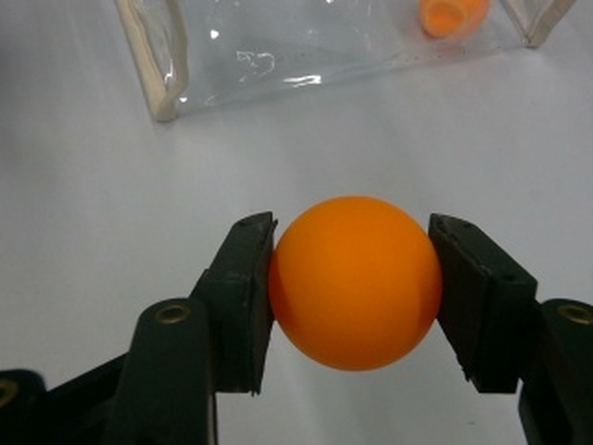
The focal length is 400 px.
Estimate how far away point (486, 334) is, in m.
0.067
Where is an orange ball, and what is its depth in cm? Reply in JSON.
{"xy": [354, 273], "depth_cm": 6.8}
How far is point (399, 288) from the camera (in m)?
0.068
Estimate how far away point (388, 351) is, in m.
0.070
